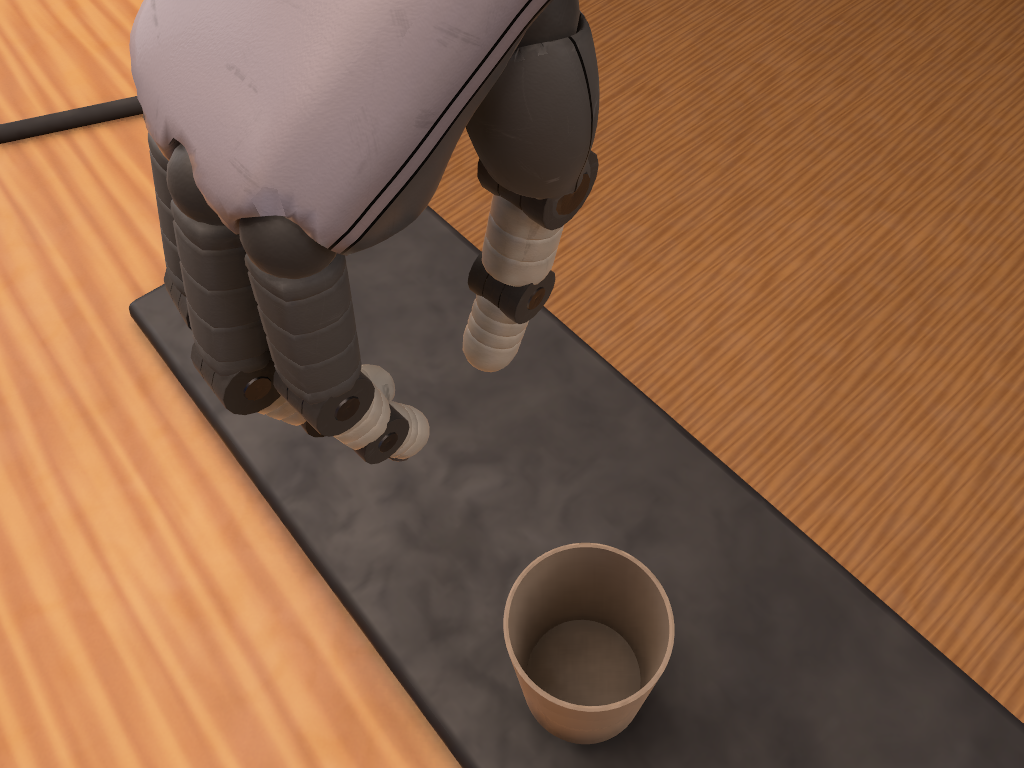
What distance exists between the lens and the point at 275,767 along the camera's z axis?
40.8 centimetres

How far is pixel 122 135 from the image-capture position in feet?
2.294

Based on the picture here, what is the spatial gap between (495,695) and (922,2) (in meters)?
2.223

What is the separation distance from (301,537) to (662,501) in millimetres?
206

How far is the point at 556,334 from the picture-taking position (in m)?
0.535

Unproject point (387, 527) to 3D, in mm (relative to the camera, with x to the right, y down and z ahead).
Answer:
(-71, 81, 462)

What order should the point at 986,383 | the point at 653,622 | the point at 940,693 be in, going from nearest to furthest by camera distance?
1. the point at 653,622
2. the point at 940,693
3. the point at 986,383

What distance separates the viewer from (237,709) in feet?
1.392

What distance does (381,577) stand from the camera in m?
0.445

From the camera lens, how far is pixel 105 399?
54.1 cm

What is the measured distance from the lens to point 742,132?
70.32 inches

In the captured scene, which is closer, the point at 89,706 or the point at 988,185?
the point at 89,706

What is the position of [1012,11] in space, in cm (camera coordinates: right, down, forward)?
(122.5, -91.2, 199.5)

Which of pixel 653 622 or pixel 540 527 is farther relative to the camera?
pixel 540 527

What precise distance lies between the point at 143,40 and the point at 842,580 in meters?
0.408

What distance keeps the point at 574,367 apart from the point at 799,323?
3.545 ft

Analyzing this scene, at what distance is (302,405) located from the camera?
0.568ft

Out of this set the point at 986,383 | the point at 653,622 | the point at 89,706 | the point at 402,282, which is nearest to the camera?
the point at 653,622

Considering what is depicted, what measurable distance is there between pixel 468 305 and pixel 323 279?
0.409m

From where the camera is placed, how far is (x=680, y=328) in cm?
148.7

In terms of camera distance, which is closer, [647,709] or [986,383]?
[647,709]

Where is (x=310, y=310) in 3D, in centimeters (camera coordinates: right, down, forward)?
(-3.7, -1.3, 14.8)

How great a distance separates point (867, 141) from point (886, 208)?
205 mm
